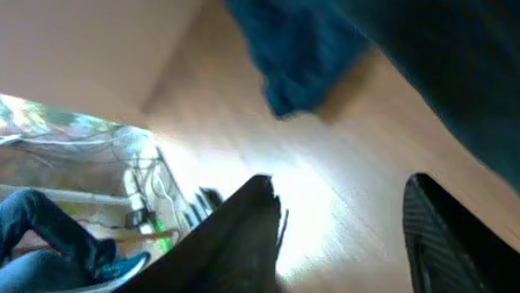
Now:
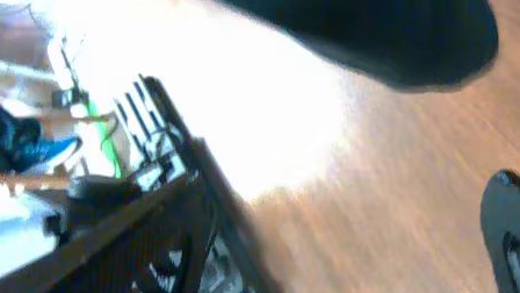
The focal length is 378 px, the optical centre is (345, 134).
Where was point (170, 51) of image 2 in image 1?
[222, 168]
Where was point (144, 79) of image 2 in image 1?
[204, 191]
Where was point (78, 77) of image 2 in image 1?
[147, 198]
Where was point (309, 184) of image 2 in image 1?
[336, 262]
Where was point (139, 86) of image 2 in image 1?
[201, 197]
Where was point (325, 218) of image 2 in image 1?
[351, 289]
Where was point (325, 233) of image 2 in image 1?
out of view
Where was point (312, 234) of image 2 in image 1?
out of view
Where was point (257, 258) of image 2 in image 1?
out of view
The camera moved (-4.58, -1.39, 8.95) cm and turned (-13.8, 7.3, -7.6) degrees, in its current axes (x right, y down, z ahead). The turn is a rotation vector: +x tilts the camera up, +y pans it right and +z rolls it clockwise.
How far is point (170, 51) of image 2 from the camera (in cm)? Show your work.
Match in image 1: (222, 168)
Lens distortion: small
Corrected for the turn = (222, 168) rotated by (13.8, -7.3, 7.6) degrees = (167, 55)
Parallax in y = 55 − 51 = 4 px, too small to triangulate
Estimated depth ≈ 49.3 cm
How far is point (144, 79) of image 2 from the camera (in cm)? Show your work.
Match in image 1: (204, 191)
Lens distortion: small
Corrected for the turn = (204, 191) rotated by (13.8, -7.3, 7.6) degrees = (146, 77)
Parallax in x = 146 − 144 = 2 px, too small to triangulate
Estimated depth ≈ 49.1 cm
